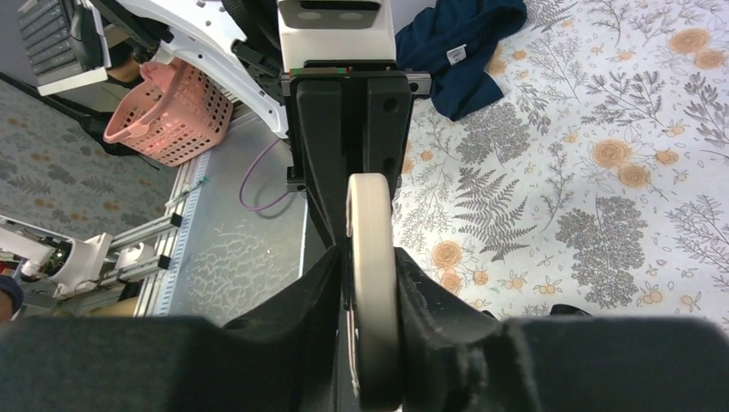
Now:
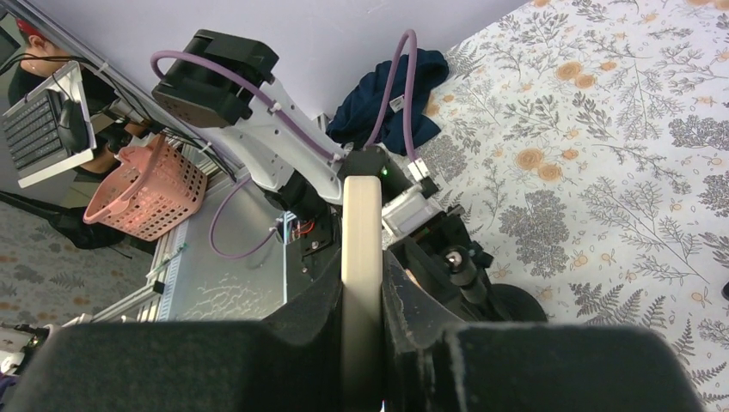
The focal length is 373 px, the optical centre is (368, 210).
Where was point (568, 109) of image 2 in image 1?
[677, 95]
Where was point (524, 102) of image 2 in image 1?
[618, 76]
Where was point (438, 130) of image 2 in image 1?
[501, 94]
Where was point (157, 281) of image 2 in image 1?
[175, 213]
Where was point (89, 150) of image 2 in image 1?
[103, 69]
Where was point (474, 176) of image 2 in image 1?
[536, 162]
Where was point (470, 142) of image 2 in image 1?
[538, 118]
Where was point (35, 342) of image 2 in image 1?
[59, 255]
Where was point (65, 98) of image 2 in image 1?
[77, 2]
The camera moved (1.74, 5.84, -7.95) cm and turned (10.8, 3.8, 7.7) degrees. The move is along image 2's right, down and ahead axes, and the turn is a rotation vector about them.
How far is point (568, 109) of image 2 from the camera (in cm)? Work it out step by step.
In image 1: (677, 95)
Lens distortion: small
Corrected for the turn = (677, 95) rotated by (-10.8, -3.8, -7.7) degrees = (613, 137)
Shift in x = 613 - 568 = 45 px
Pixels from centre = 613 - 368 = 245 px
Depth = (focal length × move right - pixels from centre × move ahead) / shift = (373 × 1.74 - 245 × (-7.95)) / 45 = (649.02 - (-1947.75)) / 45 = 2596.77 / 45 = 57.7 cm
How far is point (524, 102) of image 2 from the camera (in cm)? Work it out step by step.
In image 1: (618, 76)
Lens distortion: small
Corrected for the turn = (618, 76) rotated by (-10.8, -3.8, -7.7) degrees = (558, 127)
Shift in x = 558 - 524 = 34 px
Pixels from centre = 558 - 368 = 190 px
Depth = (focal length × move right - pixels from centre × move ahead) / shift = (373 × 1.74 - 190 × (-7.95)) / 34 = (649.02 - (-1510.5)) / 34 = 2159.52 / 34 = 63.5 cm
